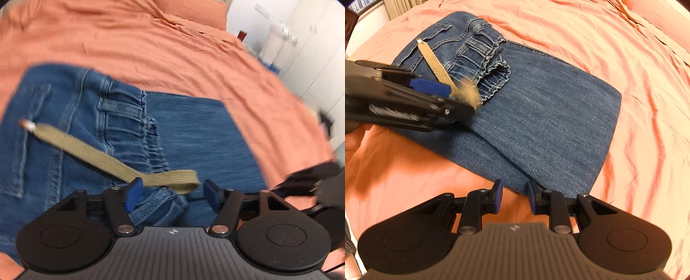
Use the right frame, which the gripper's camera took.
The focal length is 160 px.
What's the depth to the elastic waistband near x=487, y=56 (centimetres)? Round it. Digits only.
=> 19
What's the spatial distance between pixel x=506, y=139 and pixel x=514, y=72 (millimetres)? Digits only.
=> 107
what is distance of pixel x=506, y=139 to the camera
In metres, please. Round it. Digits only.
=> 0.19
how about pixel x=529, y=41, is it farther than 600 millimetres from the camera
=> no
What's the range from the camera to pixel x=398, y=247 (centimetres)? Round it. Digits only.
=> 4
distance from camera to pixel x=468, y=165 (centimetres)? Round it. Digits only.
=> 19
